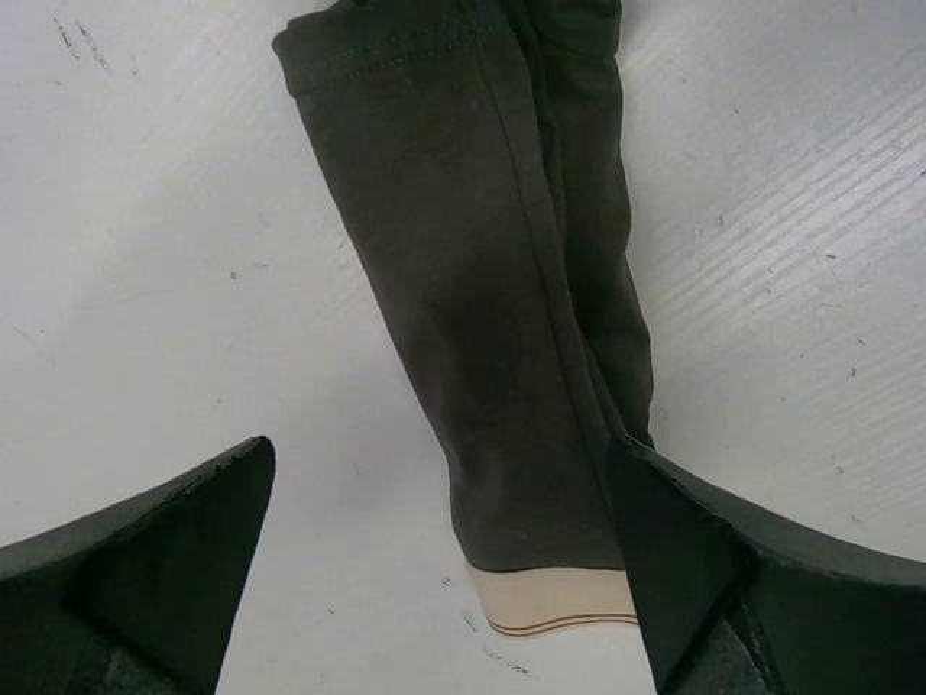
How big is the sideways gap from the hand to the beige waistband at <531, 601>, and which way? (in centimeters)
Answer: right 3
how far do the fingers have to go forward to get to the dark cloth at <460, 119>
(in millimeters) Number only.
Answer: 68
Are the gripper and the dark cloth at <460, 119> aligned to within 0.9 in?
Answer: no
